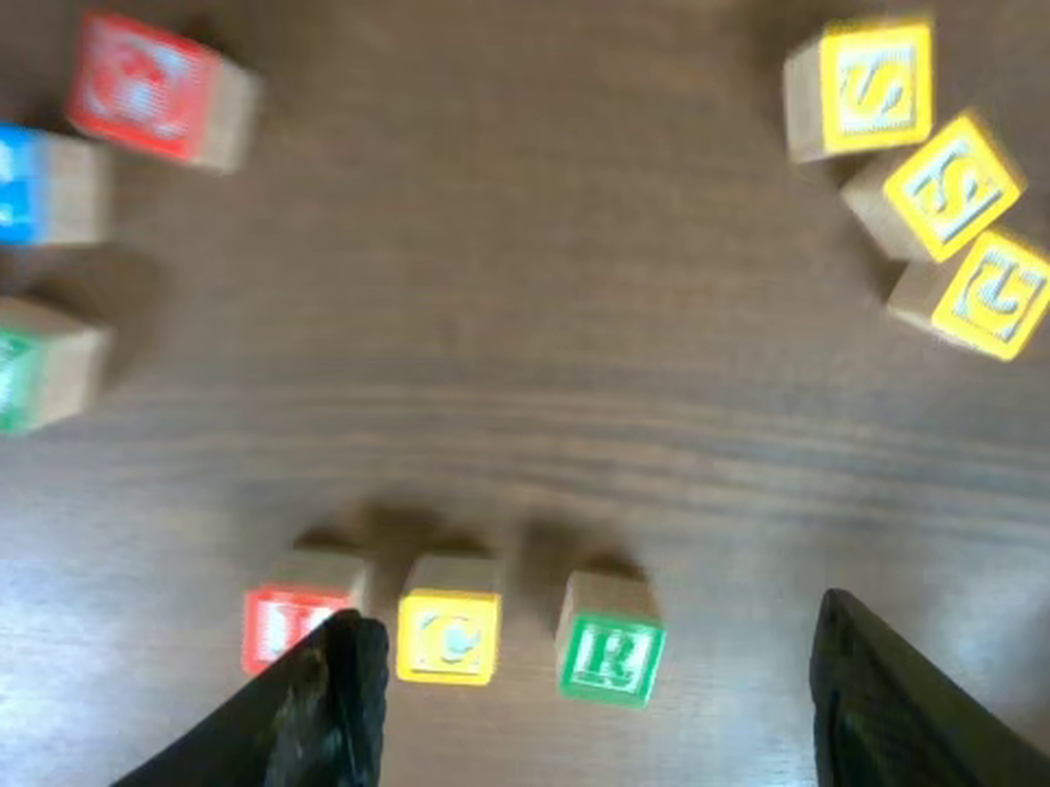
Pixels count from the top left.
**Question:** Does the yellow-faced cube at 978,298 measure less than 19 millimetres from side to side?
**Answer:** no

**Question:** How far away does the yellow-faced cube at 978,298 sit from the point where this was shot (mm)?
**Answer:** Estimated at 212 millimetres.

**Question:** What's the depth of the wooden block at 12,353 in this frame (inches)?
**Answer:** It's roughly 8.0 inches from the lens.

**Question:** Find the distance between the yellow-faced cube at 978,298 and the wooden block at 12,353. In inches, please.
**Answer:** Straight line: 11.2 inches.

